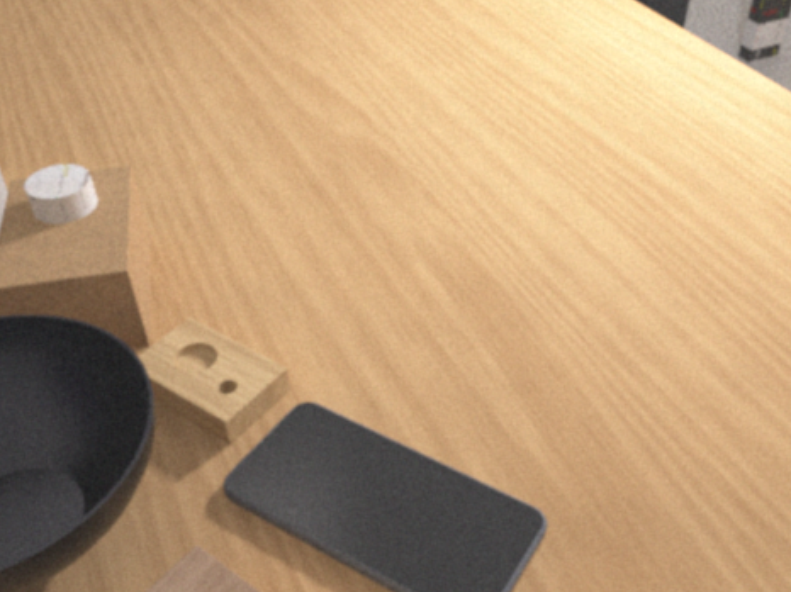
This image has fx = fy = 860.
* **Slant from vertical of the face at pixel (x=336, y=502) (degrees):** 90°
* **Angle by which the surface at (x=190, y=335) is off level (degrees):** 1°
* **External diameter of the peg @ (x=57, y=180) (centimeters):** 3.8 cm
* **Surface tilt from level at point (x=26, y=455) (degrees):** 37°
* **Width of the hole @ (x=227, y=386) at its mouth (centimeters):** 1.1 cm
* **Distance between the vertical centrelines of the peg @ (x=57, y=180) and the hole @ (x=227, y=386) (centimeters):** 16.4 cm
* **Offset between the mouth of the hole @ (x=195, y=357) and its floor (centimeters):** 0.5 cm
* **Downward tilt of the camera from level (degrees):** 40°
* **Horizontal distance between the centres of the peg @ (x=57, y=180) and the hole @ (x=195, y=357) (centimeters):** 13.2 cm
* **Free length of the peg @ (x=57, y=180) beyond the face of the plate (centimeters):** 1.8 cm
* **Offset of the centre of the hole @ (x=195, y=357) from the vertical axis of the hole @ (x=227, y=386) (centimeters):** 3.2 cm
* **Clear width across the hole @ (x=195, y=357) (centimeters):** 2.5 cm
